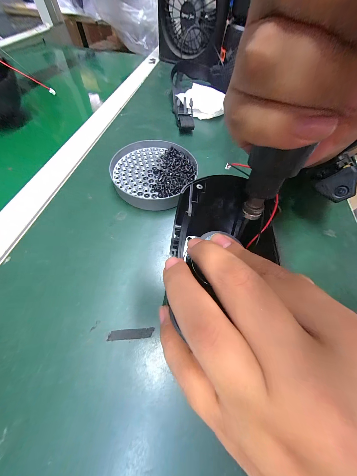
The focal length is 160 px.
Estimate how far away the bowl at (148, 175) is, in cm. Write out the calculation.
Edge pixels: (109, 173), (198, 173)
True size ≈ 12.0 cm
Apparent size = 198 - 109 = 89 px
Depth = focal length × true size / apparent size = 160 × 12.0 / 89 = 21.6 cm
